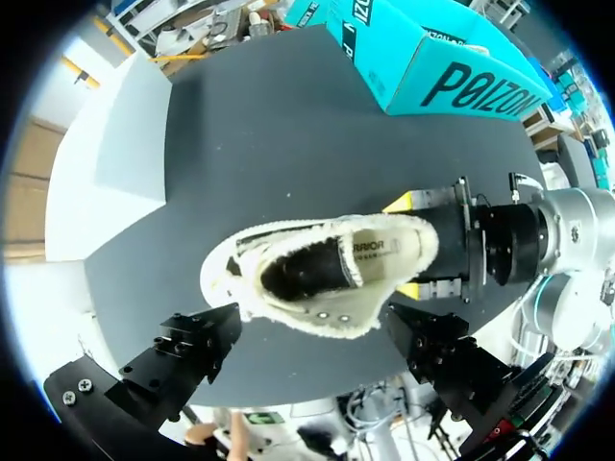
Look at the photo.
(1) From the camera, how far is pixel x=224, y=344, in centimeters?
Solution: 7.8
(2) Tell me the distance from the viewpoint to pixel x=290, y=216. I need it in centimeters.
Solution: 24.5
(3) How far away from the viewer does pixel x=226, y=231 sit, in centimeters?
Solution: 24.7
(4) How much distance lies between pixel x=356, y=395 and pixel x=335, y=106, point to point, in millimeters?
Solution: 1151
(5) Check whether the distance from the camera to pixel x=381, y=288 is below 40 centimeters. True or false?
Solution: true
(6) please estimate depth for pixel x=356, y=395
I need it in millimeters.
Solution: 788
